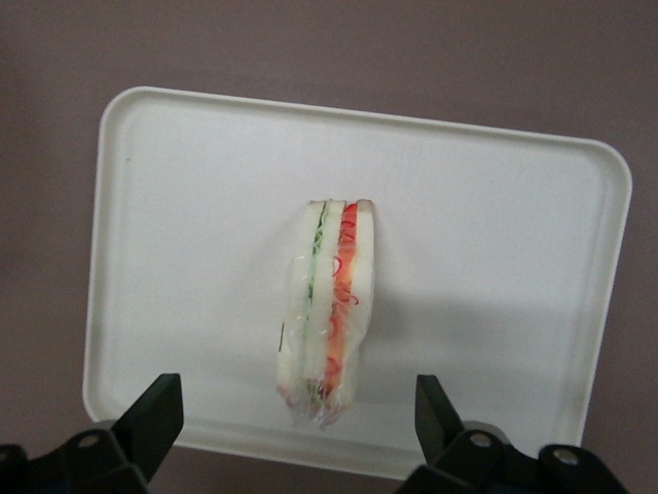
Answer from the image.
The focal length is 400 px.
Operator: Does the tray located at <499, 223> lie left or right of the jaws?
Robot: Right.
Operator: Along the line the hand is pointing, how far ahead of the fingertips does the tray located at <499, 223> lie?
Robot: 137mm.
